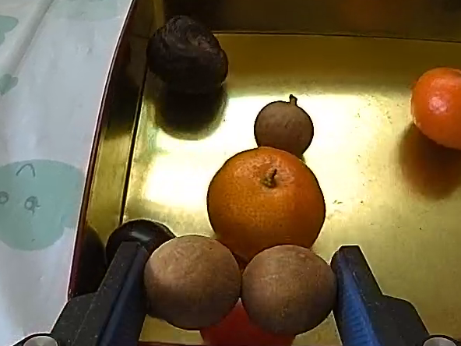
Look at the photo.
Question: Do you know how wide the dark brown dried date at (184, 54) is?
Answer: 3.8 centimetres

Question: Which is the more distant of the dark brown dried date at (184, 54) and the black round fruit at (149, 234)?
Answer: the dark brown dried date

